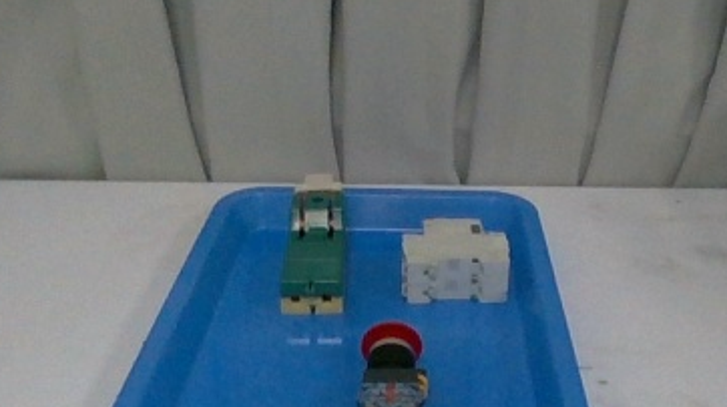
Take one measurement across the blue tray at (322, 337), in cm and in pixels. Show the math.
Actual span ≈ 26.8 cm
Edge pixels: (148, 335), (570, 340)
Span in the image = √((570 − 148)² + (340 − 335)²) = 422 px
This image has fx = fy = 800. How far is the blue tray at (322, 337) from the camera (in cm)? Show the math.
Distance = focal length × actual span ÷ span in the image = 800 × 26.8 ÷ 422 = 50.8 cm
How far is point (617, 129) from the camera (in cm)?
72.2
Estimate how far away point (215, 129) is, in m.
0.73
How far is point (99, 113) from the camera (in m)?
0.72
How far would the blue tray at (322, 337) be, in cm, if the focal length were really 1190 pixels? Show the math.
Distance = focal length × actual span ÷ span in the image = 1190 × 26.8 ÷ 422 = 75.6 cm
